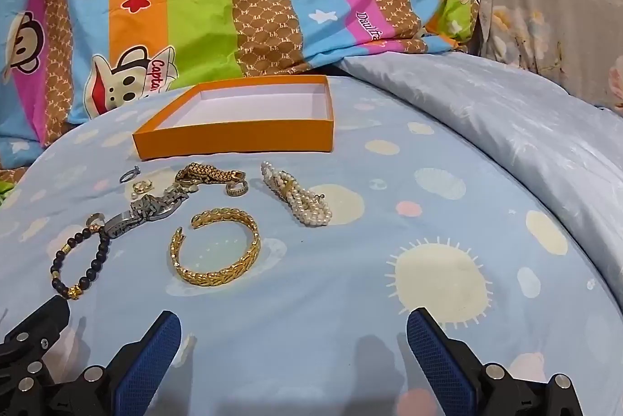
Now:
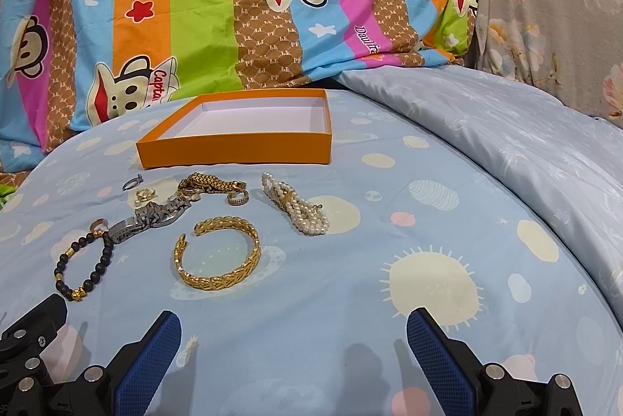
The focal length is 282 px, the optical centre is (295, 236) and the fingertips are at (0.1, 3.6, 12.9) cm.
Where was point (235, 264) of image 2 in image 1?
[233, 258]
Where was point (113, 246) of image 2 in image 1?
[109, 241]
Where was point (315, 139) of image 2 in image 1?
[317, 126]
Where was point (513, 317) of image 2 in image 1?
[523, 313]
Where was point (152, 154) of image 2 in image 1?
[149, 144]
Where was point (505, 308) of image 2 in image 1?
[514, 304]
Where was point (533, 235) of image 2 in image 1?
[542, 227]
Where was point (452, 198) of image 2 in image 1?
[459, 186]
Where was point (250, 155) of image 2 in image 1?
[250, 144]
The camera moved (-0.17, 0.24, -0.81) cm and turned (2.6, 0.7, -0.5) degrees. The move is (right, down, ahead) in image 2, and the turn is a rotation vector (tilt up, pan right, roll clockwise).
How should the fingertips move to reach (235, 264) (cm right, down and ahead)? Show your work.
Match in image 1: (233, 258)
Lens distortion: small
Corrected for the turn = (233, 258) rotated by (-2.6, -0.7, 0.5) degrees = (229, 270)
Shift in x = 229 - 235 = -6 px, too small to triangulate
Depth by eye ≈ 17.2 cm
Right of the camera = (x - centre x) · depth / focal length = (235 - 295) · 17.2 / 282 = -3.7 cm
Down from the camera = (y - centre y) · depth / focal length = (264 - 236) · 17.2 / 282 = 1.7 cm
Offset = (right, down, depth) - fingertips = (-3.7, 1.7, 17.2) - (0.1, 3.6, 12.9) = (-3.8, -1.9, 4.3) cm
Between the fingers? no
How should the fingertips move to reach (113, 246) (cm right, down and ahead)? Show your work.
Match in image 1: (109, 241)
Lens distortion: too large to triangulate
Depth by eye ≈ 18.3 cm
Right of the camera ≈ -13.9 cm
Down from the camera ≈ 0.8 cm
Offset = (right, down, depth) - fingertips = (-13.9, 0.8, 18.3) - (0.1, 3.6, 12.9) = (-14.0, -2.8, 5.4) cm
Between the fingers? no
